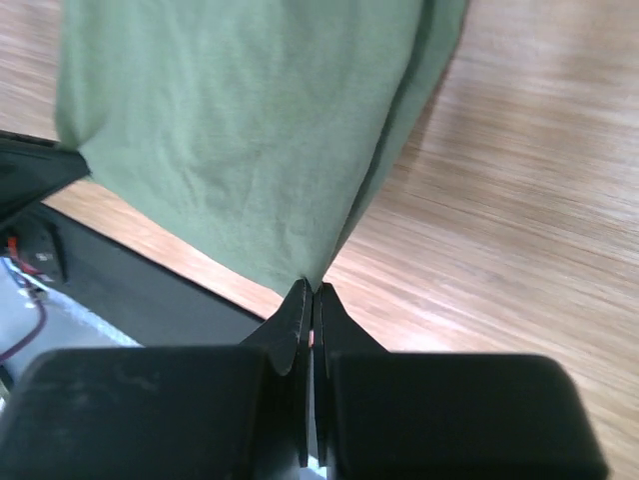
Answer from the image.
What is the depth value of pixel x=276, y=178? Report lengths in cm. 19.0 cm
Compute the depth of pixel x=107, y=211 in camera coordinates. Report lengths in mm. 305 mm
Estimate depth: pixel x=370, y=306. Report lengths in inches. 8.3 in
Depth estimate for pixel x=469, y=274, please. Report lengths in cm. 17.3 cm
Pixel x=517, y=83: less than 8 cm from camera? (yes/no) No
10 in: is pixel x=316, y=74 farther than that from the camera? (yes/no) No
